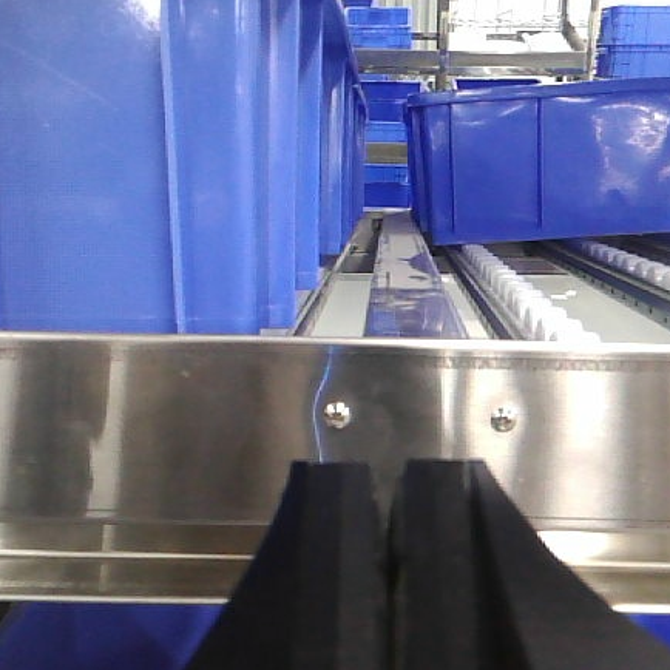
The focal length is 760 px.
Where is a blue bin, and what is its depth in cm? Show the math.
Pixel: (649, 153)
Opposite edges: (617, 80), (626, 231)
Apparent span = sqrt((626 - 617)^2 + (231 - 80)^2) = 151 px
Physical span: about 16.5 cm
Depth = focal length * physical span / apparent span = 760 * 16.5 / 151 = 83.0 cm
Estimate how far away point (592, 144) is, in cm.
84.0
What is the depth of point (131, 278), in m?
0.270
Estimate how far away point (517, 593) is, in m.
0.078
